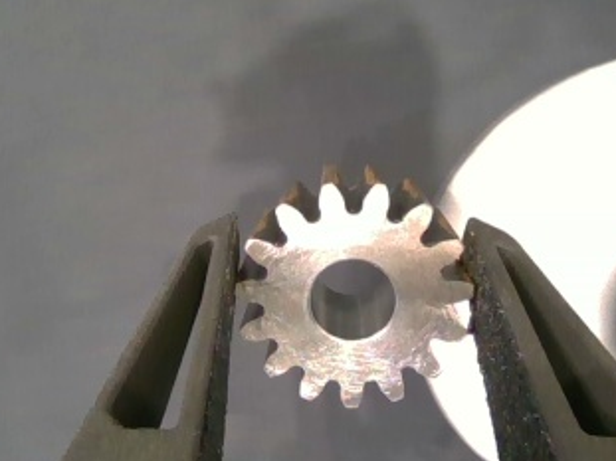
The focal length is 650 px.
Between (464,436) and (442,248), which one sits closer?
(442,248)

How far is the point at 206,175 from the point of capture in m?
0.180

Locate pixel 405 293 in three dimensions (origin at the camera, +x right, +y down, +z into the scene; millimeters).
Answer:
(17, 11, 115)

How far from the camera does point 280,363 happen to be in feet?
0.395

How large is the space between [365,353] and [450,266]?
2.2 centimetres

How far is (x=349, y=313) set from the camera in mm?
127

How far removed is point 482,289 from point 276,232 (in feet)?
0.121

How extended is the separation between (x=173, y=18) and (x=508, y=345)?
0.405 ft

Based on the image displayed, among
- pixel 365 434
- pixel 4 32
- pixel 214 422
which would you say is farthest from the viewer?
pixel 365 434

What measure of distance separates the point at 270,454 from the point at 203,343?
0.123 m

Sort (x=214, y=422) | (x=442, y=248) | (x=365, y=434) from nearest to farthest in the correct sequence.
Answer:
(x=214, y=422)
(x=442, y=248)
(x=365, y=434)

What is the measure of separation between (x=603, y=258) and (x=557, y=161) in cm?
3.0

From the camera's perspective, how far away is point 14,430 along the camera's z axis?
0.647 feet

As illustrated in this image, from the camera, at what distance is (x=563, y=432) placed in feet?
0.251

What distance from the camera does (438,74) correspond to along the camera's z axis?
6.88 inches

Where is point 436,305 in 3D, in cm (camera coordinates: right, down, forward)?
(2.3, 1.4, 11.6)

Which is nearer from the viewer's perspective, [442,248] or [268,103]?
[442,248]

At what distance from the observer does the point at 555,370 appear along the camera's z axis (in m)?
0.094

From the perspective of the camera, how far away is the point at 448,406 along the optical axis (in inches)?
7.72

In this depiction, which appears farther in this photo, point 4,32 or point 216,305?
point 4,32

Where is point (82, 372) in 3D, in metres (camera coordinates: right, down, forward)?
(-0.069, 0.044, 0.193)

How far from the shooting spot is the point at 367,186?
113mm
